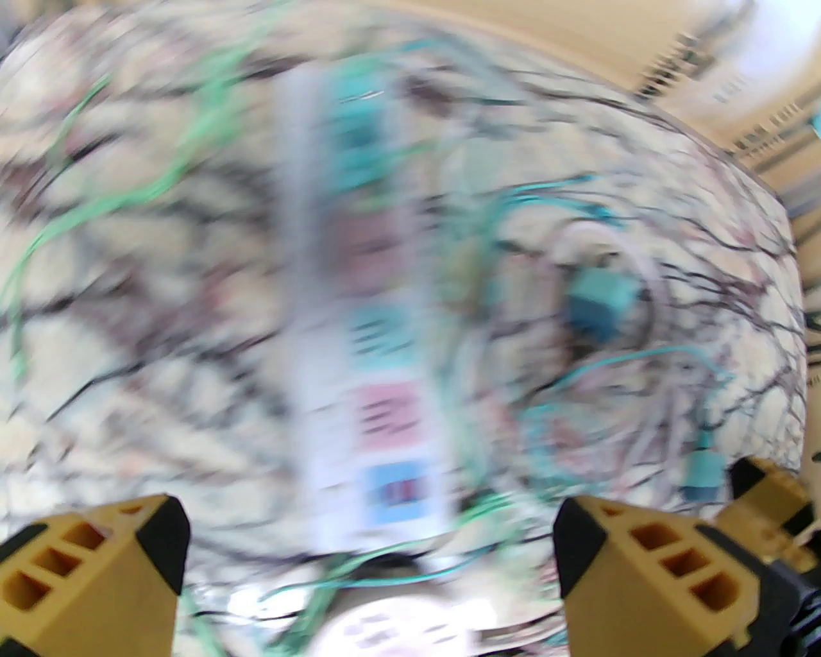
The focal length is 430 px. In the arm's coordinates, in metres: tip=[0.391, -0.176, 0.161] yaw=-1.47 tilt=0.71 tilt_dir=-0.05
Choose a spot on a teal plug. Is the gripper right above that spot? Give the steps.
Teal plug: pixel (603, 301)
Where the gripper would land: (320, 459)
Offset right in the image: about 0.180 m
Offset up in the image: about 0.088 m
Image right, in the arm's axes = (cos(yaw), sin(yaw)) = (cos(-1.47), sin(-1.47)) = (0.101, -0.995)
Image up, in the arm's axes = (-sin(yaw), cos(yaw)) = (0.995, 0.101)
Move = offset right * image right + offset up * image up = 0.180 * (0.101, -0.995) + 0.088 * (0.995, 0.101) = (0.106, -0.170) m
Target = tip + move = (0.391, -0.176) + (0.106, -0.170) = (0.497, -0.346) m
Distance to move = sqrt(0.106^2 + (-0.170)^2) = 0.200 m
Lined up (within 0.02 m)? 0.200 >= 0.02, so no
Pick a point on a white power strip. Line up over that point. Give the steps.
White power strip: pixel (378, 385)
Where the gripper would land: (320, 459)
Offset right in the image: about 0.030 m
Offset up in the image: about 0.038 m
Image right, in the arm's axes = (cos(yaw), sin(yaw)) = (cos(-1.47), sin(-1.47)) = (0.101, -0.995)
Image up, in the arm's axes = (-sin(yaw), cos(yaw)) = (0.995, 0.101)
Move = offset right * image right + offset up * image up = 0.030 * (0.101, -0.995) + 0.038 * (0.995, 0.101) = (0.041, -0.026) m
Target = tip + move = (0.391, -0.176) + (0.041, -0.026) = (0.432, -0.202) m
Distance to move = sqrt(0.041^2 + (-0.026)^2) = 0.049 m
Lined up already (within 0.02 m)? 0.049 >= 0.02, so no
